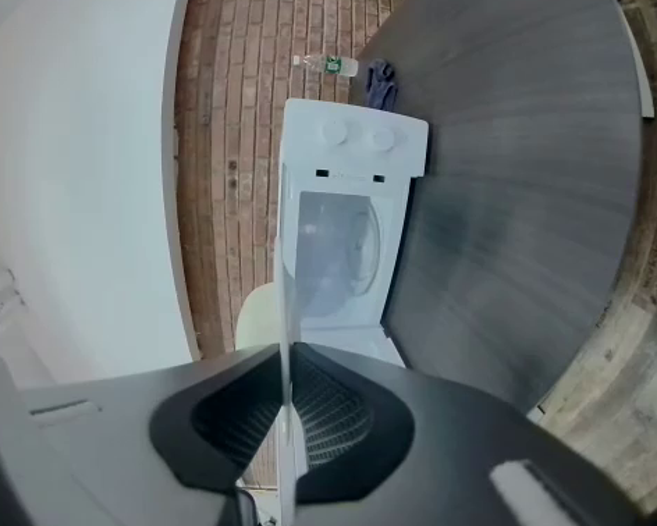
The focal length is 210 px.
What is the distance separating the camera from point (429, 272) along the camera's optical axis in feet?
1.19

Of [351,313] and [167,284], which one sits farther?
[167,284]

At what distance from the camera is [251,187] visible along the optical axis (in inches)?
29.48

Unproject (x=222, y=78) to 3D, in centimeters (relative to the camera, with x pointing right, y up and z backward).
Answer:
(-37.4, 69.0, -54.7)

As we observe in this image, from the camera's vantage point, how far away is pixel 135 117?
0.43m

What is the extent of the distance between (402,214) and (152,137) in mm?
798

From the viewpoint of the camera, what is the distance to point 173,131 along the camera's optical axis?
55.6cm

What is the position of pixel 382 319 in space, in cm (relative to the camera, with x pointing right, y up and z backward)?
(13.0, -13.6, -50.6)

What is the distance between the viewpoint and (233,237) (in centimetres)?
81.7

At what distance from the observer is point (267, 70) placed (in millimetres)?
573

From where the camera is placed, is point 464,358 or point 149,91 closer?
point 464,358

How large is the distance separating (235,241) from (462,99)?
852 mm

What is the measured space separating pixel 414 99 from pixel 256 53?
0.65 meters

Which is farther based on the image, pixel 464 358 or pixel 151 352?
pixel 151 352

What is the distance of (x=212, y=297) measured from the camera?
0.92m

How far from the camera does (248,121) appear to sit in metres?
0.64

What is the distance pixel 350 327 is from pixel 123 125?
97.1 cm
